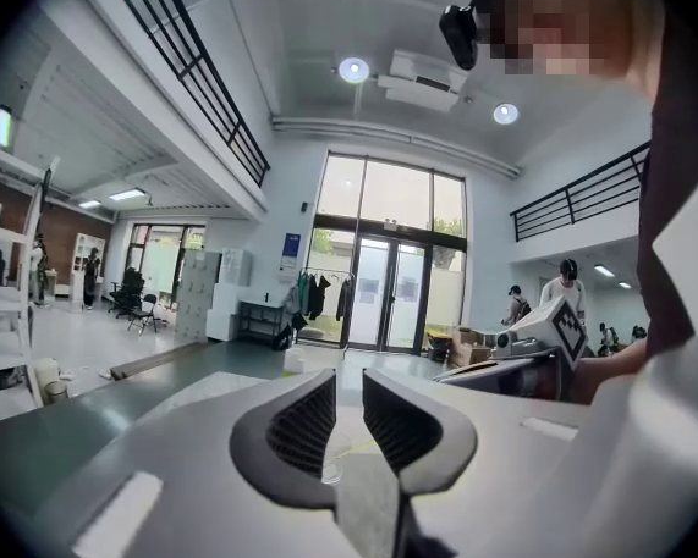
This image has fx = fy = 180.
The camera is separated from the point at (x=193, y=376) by 1.53 m.
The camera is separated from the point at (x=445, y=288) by 3.80 m.
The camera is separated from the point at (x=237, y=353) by 2.46 m.
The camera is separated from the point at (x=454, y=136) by 3.50 m.
